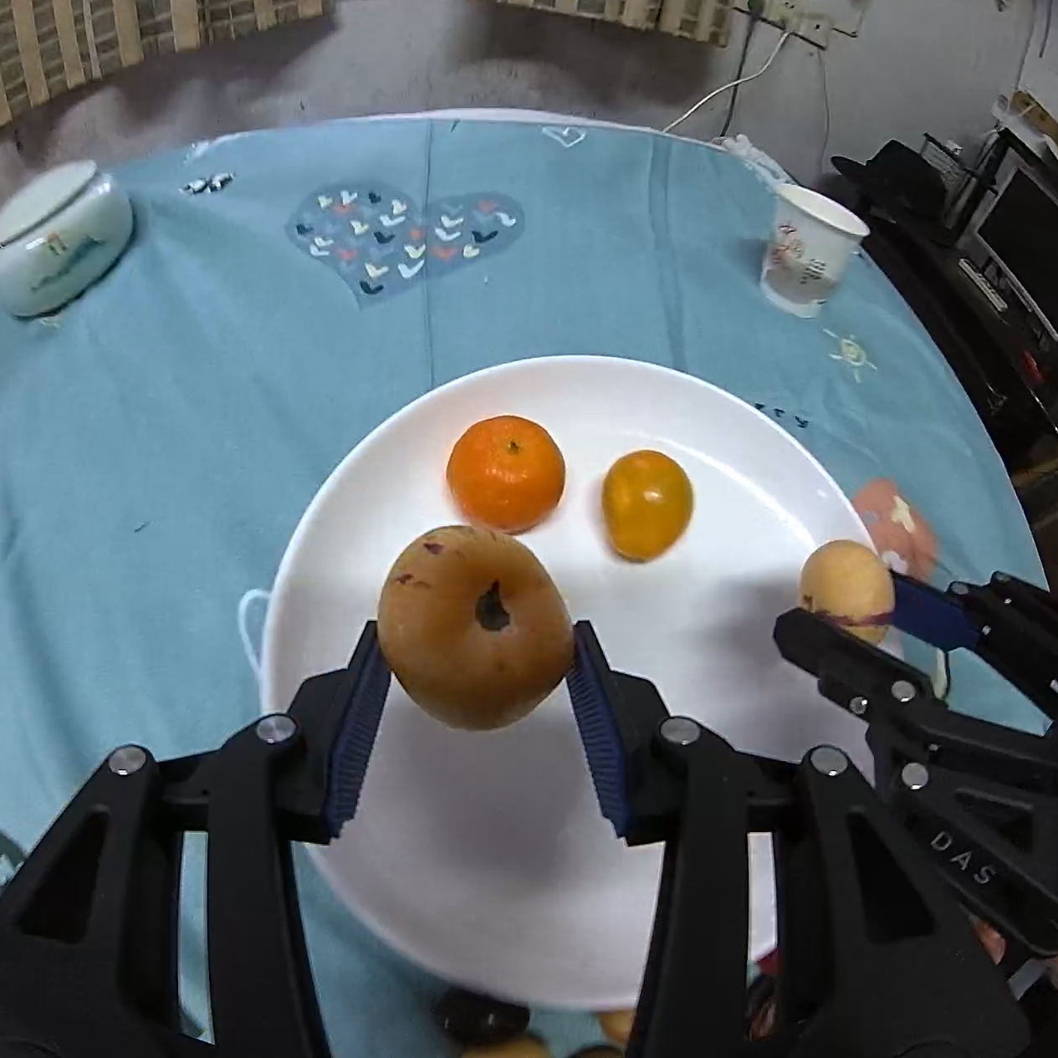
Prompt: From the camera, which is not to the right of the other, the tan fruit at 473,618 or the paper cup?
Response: The tan fruit

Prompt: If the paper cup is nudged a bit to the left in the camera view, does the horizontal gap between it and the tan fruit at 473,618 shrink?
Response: Yes

